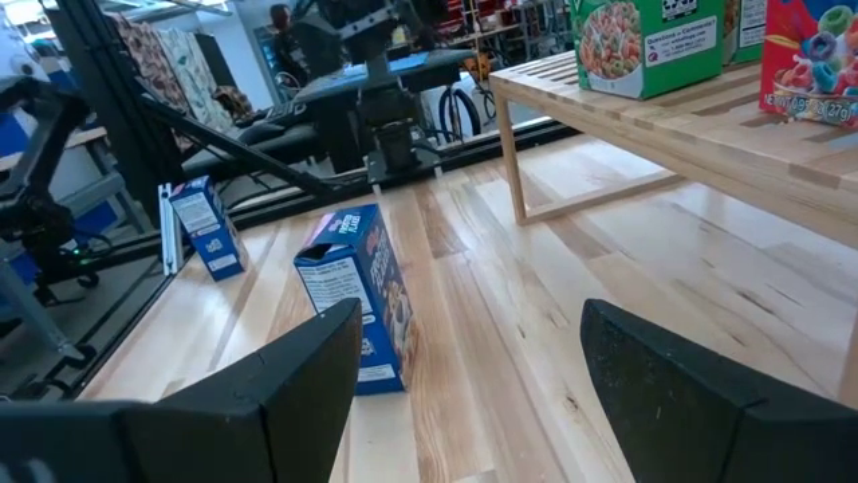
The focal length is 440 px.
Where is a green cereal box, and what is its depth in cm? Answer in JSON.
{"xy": [648, 40], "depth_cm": 20.2}
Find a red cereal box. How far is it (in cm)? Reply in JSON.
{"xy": [809, 91], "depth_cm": 14.2}
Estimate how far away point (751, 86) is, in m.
0.19
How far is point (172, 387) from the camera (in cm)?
40.0
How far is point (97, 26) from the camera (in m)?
0.59
